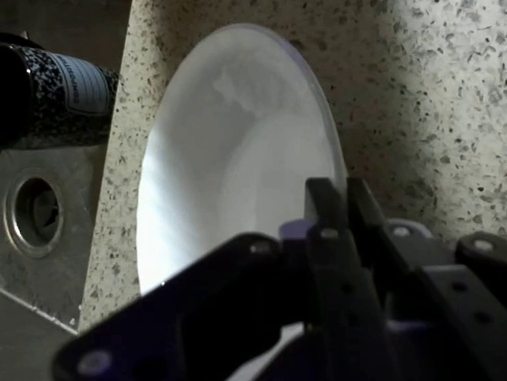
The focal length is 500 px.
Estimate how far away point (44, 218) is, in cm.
64.8
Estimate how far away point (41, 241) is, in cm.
61.8
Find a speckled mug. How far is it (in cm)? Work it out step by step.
Location: (51, 104)
Edge pixels: (32, 149), (48, 51)
Size in the image = √((48 - 32)² + (149 - 51)²) = 99 px
Real size ≈ 8.1 cm
Distance = focal length · real size / size in the image = 500 · 8.1 / 99 = 40.9 cm
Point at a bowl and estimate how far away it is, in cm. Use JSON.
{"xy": [234, 148], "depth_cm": 24.0}
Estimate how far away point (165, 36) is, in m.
0.318
